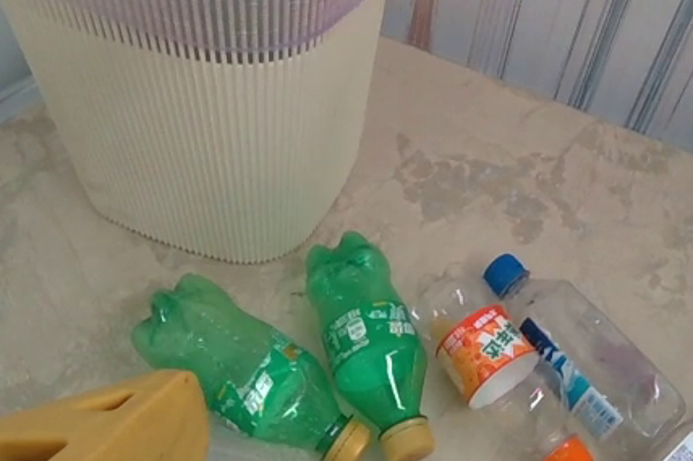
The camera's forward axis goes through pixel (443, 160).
Measured from the gripper fingertips, where does the bottle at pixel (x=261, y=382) sit? Use inches and the camera axes x right, y down, z forward, and give x, y, z.
[-4.3, 3.8, 10.9]
